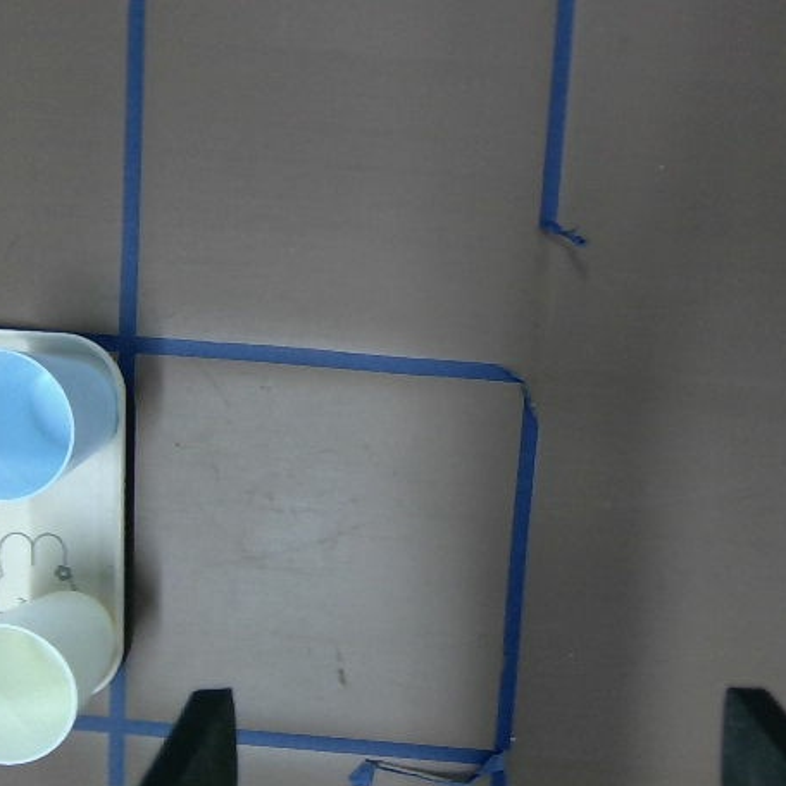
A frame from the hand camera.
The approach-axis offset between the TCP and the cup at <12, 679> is 29.0 centimetres.
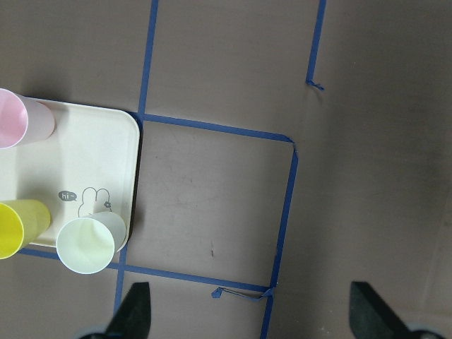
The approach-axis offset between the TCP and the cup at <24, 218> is 26.9 centimetres.
